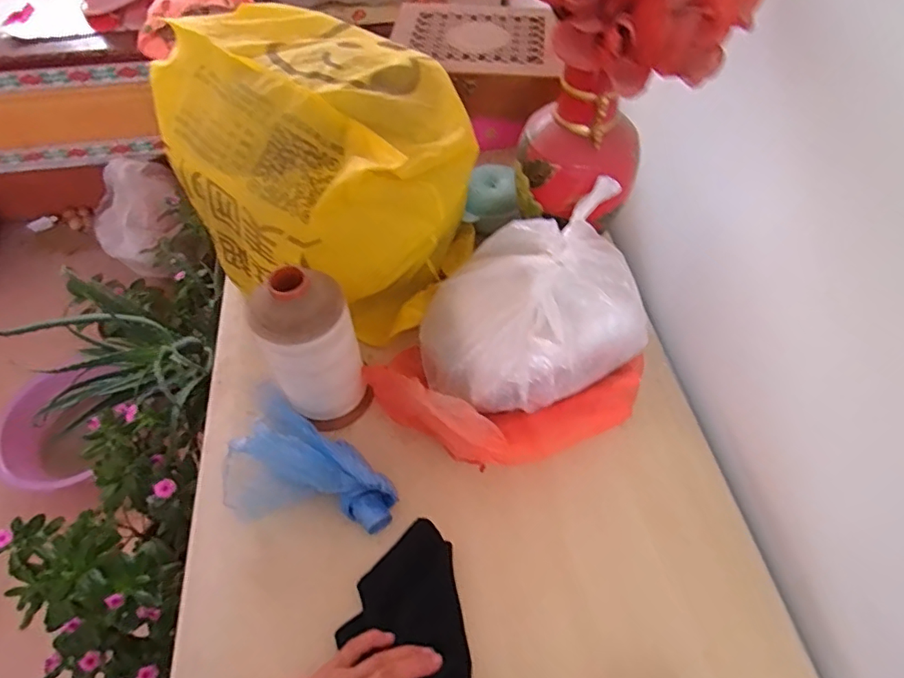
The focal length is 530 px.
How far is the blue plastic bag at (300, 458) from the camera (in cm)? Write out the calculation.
Edge pixels: (253, 422), (387, 526)
Actual size ≈ 18.4 cm
Apparent size = √((387 - 253)² + (526 - 422)²) = 170 px
Distance from the camera = focal length × actual size / apparent size = 530 × 18.4 / 170 = 57.4 cm
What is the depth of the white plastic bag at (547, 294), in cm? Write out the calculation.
Edge pixels: (423, 369), (628, 264)
Actual size ≈ 26.2 cm
Apparent size = √((628 - 423)² + (369 - 264)²) = 230 px
Distance from the camera = focal length × actual size / apparent size = 530 × 26.2 / 230 = 60.4 cm
